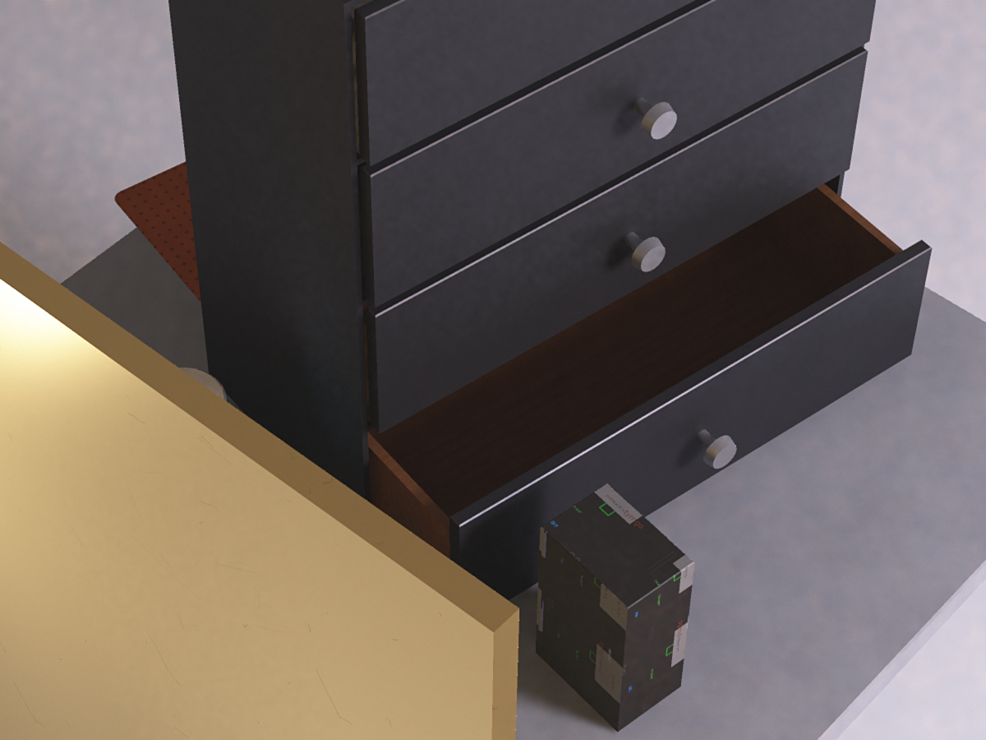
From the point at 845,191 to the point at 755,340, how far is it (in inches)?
49.17

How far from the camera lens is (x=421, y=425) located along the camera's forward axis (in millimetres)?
2118

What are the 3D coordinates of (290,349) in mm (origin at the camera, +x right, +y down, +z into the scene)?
(-154, -15, 1982)

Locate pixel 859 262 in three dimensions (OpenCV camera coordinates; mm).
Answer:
(303, -89, 2157)

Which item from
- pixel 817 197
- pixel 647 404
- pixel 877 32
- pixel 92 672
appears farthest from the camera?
pixel 877 32

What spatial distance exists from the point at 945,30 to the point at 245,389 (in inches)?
63.14

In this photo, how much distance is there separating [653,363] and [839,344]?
6.53 inches

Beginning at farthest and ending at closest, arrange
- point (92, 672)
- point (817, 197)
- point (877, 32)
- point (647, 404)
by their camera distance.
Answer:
point (877, 32) > point (817, 197) > point (647, 404) > point (92, 672)

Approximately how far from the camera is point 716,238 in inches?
81.10

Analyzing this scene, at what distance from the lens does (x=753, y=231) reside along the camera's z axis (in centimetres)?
226.7

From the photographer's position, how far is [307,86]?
1.73m

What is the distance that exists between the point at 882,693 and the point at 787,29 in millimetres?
1006

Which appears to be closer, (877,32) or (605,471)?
(605,471)

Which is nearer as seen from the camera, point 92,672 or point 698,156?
point 92,672

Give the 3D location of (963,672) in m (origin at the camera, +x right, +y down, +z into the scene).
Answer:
(0.495, 0.319, 2.748)

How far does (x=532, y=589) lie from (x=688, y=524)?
140 millimetres

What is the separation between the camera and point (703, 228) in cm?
203.9

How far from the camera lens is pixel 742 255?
7.375 ft

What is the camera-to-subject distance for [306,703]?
1.53m

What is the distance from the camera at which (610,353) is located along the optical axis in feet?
7.12

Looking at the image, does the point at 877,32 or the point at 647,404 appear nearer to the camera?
the point at 647,404

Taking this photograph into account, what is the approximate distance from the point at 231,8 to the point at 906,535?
0.69 m

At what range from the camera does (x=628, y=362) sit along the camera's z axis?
2.17m
